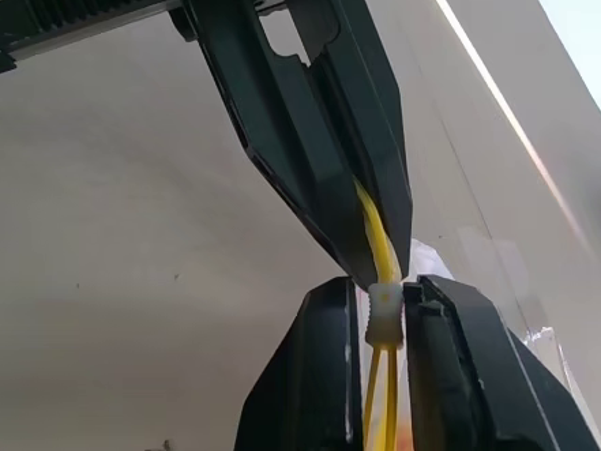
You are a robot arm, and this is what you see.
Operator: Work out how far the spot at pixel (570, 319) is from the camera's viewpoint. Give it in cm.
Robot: Around 32.7 centimetres.
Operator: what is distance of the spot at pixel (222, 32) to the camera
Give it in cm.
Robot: Around 11.0 centimetres.
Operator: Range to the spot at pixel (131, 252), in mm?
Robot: Around 162 millimetres.
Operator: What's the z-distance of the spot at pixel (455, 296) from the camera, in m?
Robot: Around 0.082 metres.
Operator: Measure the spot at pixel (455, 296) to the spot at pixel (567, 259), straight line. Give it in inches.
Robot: Around 13.3 inches.
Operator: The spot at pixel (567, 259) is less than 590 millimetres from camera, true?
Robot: Yes.
